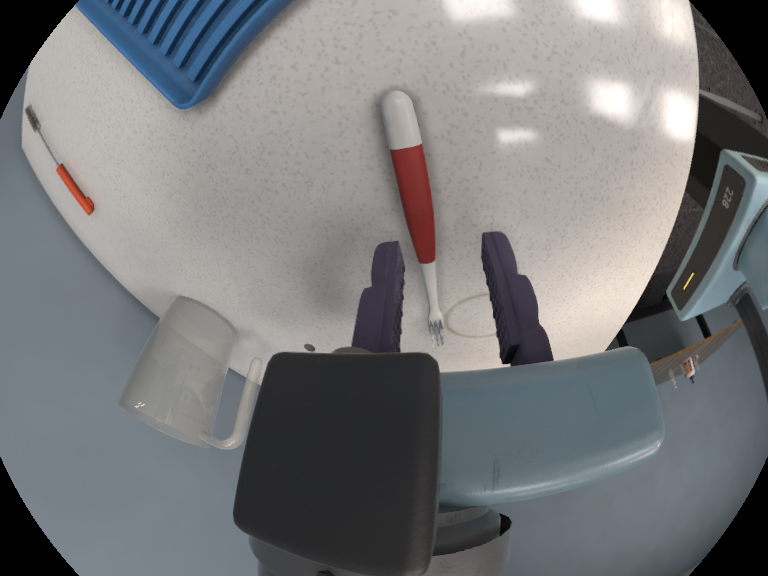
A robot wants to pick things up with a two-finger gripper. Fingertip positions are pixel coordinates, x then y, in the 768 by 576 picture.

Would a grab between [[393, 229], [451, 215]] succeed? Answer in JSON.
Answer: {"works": true}

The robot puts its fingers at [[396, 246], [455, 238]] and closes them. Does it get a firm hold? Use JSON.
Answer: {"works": true}

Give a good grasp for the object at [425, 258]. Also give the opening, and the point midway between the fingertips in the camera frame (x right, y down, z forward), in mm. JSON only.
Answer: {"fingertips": [[395, 251], [454, 246]], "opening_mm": 35, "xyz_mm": [24, -23, 145]}

